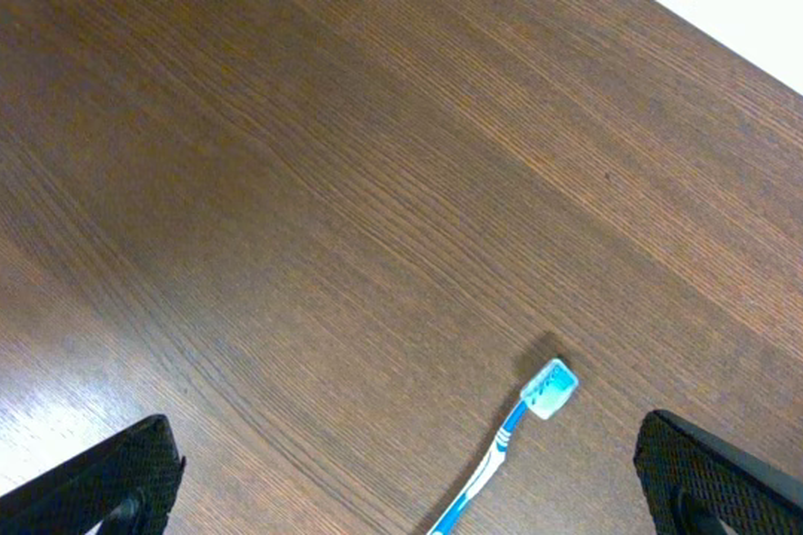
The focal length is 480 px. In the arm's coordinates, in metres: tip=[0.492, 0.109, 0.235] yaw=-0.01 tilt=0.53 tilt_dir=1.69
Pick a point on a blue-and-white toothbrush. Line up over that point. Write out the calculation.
Blue-and-white toothbrush: pixel (549, 388)
Where the gripper would land: (436, 340)
Gap right in the picture ≈ 0.075 m
Gap up in the picture ≈ -0.028 m
Picture right, in the arm's axes = (cos(yaw), sin(yaw)) = (cos(-0.01), sin(-0.01)) = (1.000, -0.010)
Picture up, in the arm's axes = (-sin(yaw), cos(yaw)) = (0.010, 1.000)
Move = gap right × picture right + gap up × picture up = 0.075 × (1.000, -0.010) + (-0.028) × (0.010, 1.000) = (0.075, -0.029) m
Goal = tip + move = (0.492, 0.109) + (0.075, -0.029) = (0.567, 0.080) m
Length of the move = √(0.075² + (-0.029)²) = 0.080 m
Lined up to begin with (within 0.02 m)? 0.080 ≥ 0.02, so no
